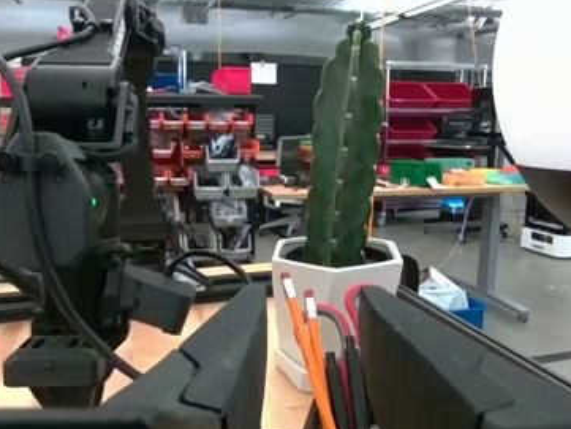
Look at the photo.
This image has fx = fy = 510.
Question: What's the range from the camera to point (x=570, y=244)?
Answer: 161.4 in from the camera.

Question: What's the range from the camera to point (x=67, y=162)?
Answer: 11.3 in from the camera.

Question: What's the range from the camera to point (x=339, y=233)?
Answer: 20.1 in from the camera.

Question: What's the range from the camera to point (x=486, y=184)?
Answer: 110.9 in from the camera.

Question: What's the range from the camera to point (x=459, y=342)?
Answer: 3.1 in from the camera.

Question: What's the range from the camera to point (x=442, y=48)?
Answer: 230.6 in from the camera.

